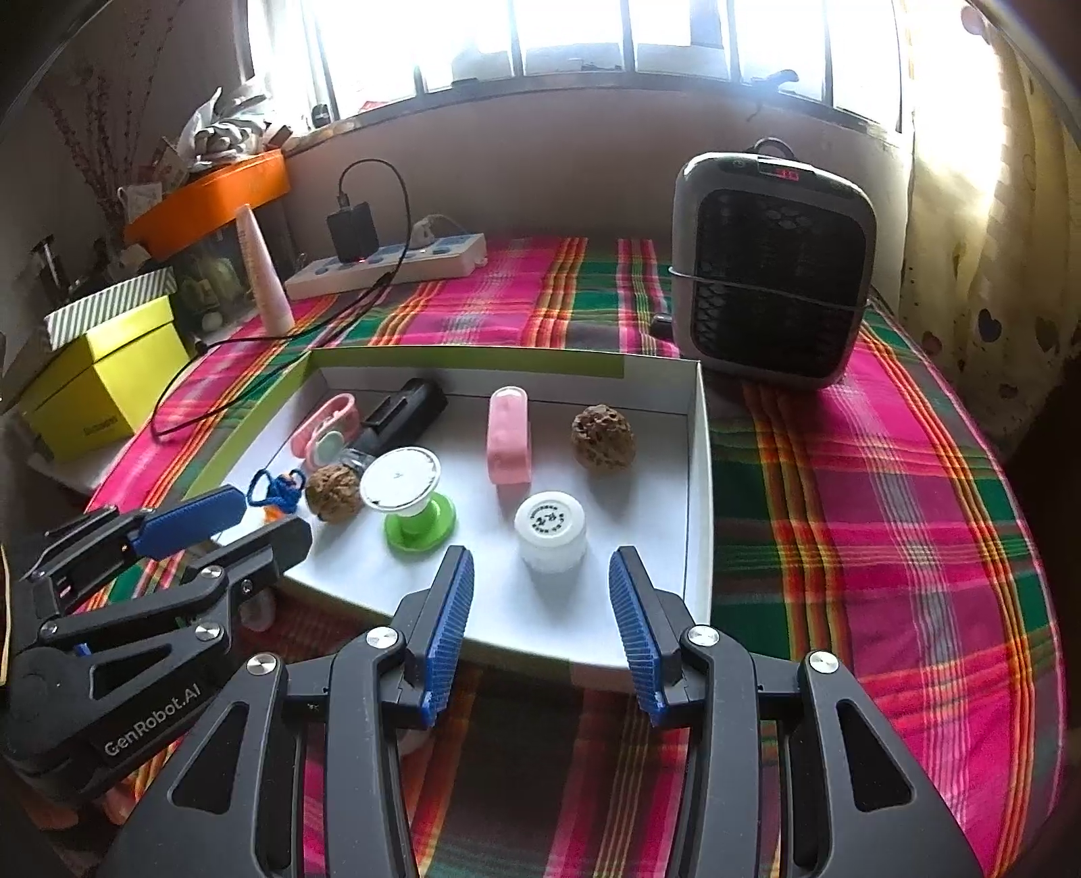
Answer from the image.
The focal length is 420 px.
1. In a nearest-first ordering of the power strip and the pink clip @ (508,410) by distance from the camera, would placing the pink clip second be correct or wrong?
wrong
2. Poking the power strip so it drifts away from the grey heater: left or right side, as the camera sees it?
right
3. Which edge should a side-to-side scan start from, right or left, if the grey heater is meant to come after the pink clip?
left
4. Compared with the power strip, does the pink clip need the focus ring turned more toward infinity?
no
